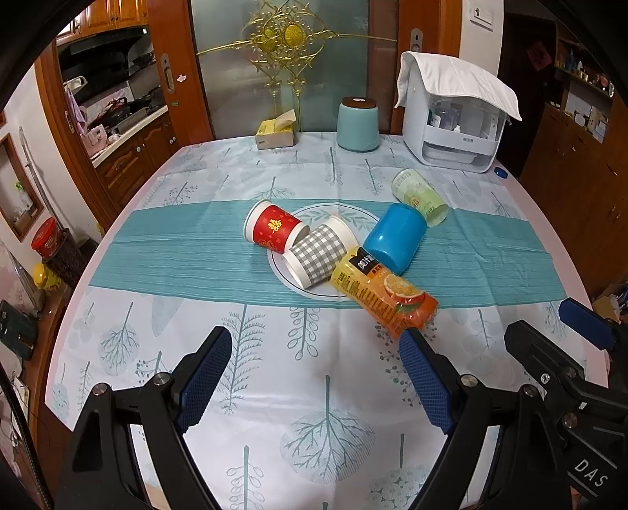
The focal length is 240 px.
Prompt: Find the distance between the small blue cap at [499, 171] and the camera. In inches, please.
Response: 21.1

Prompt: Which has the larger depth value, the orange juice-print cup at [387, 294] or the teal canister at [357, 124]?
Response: teal canister

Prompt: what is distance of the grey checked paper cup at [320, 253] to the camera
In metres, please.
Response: 0.287

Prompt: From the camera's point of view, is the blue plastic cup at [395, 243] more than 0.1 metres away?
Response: yep

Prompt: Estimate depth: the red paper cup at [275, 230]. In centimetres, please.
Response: 32.1

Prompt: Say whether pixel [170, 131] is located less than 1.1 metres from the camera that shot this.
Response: nope

